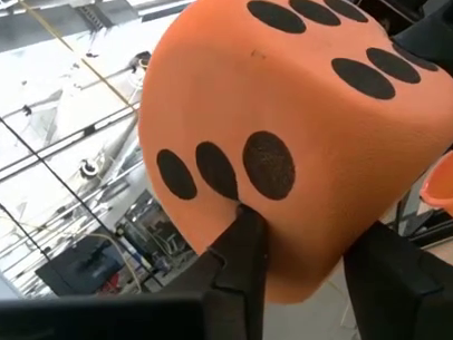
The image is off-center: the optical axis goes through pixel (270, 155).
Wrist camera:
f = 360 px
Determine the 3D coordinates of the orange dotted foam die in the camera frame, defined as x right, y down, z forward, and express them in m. (0.007, -0.008, 0.079)
